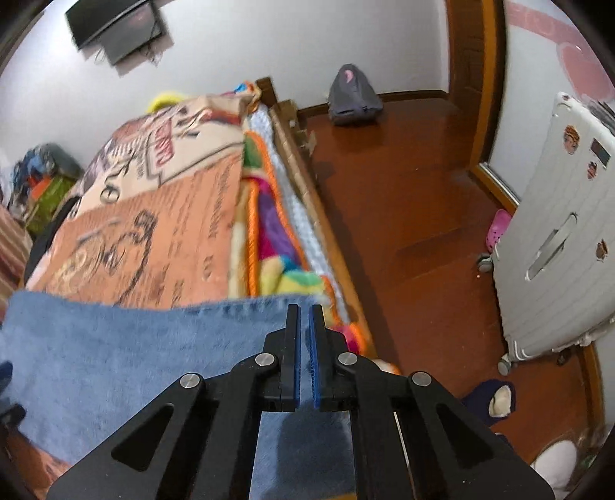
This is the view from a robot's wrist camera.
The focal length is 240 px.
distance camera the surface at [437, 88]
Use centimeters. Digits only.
139.4
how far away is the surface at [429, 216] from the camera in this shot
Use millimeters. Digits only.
802
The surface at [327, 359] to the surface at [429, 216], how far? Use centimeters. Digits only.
88.6
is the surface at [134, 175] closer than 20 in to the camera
Yes.
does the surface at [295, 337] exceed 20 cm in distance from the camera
No.
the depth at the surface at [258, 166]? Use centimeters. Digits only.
34.4
